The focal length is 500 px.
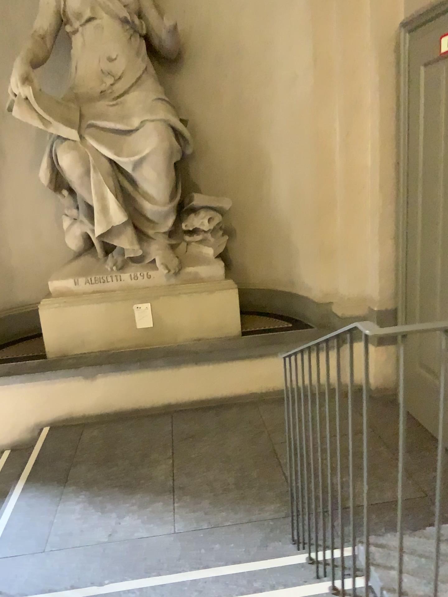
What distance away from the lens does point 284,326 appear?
4.55 meters

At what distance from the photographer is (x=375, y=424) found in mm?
3633

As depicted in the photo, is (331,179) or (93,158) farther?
(331,179)

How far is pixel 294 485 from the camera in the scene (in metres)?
2.35

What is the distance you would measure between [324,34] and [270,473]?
3.19 meters

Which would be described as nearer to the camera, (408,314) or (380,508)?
(380,508)

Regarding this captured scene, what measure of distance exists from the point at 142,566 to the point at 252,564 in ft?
1.98

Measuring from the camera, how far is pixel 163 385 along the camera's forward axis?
4.04 meters

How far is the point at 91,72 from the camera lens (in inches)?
157

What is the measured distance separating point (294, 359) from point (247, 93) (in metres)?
3.20

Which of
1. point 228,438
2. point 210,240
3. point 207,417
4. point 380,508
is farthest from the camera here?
point 210,240

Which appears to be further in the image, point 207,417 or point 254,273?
point 254,273

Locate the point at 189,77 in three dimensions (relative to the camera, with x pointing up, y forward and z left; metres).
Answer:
(2.16, 4.89, 0.35)

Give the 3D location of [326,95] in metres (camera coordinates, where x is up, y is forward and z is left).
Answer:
(1.56, 3.85, -0.79)

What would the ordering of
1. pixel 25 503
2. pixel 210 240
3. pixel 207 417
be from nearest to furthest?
pixel 25 503
pixel 207 417
pixel 210 240

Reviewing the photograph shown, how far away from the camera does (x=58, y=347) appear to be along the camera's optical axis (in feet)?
13.4

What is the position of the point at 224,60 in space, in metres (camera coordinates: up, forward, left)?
(2.16, 4.55, 0.01)

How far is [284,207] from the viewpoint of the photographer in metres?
4.47

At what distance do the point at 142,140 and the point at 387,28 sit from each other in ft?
6.26

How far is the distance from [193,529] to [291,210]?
9.02 ft

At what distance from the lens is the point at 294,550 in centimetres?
234

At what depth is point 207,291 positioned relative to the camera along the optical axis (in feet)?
13.6

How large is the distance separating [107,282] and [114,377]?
0.78 metres
